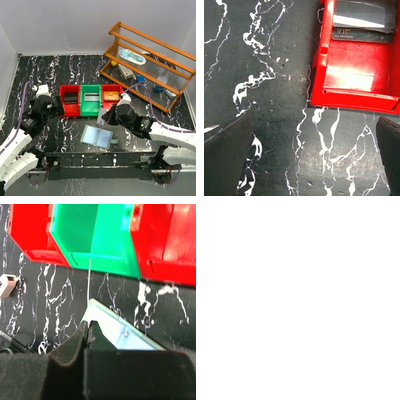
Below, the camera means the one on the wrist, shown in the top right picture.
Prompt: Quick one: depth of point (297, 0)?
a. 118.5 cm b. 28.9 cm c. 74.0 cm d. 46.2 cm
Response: b

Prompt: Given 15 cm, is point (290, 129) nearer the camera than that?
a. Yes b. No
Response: b

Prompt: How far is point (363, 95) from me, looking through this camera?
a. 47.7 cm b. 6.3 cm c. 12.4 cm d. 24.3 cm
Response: d

